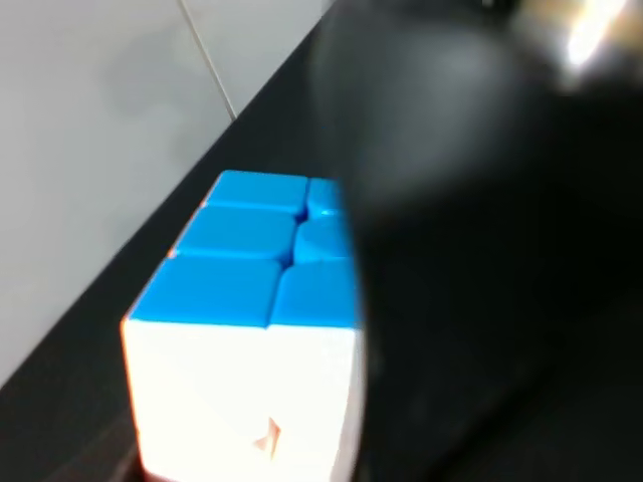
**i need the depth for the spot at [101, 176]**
~47.0 centimetres

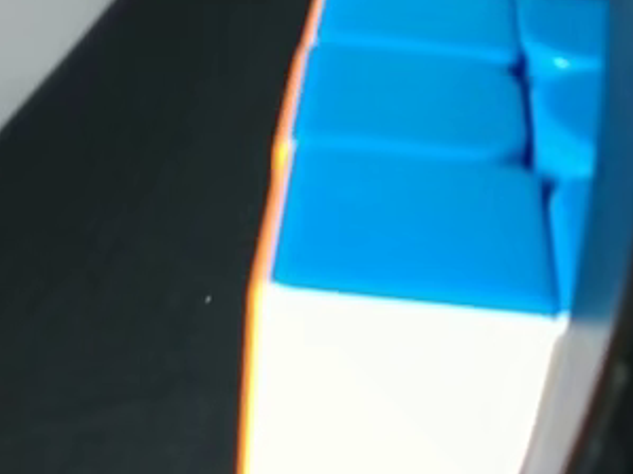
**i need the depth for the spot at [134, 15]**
~49.9 centimetres

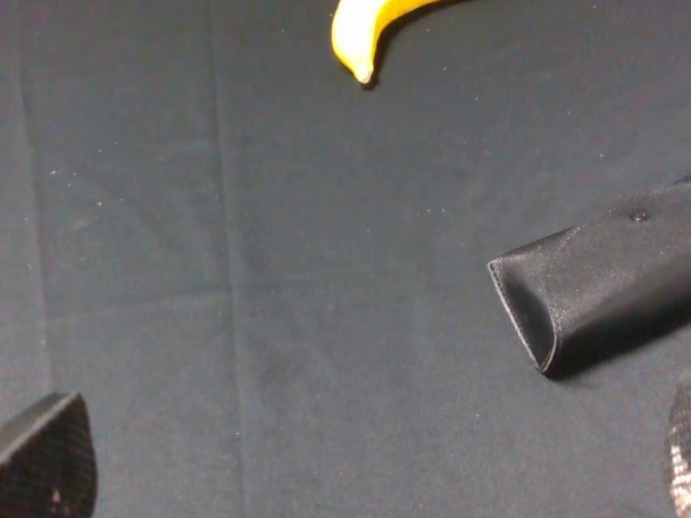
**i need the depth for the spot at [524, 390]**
~36.3 centimetres

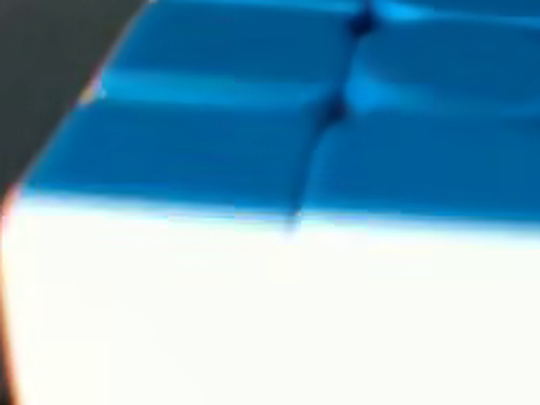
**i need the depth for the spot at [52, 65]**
~17.0 centimetres

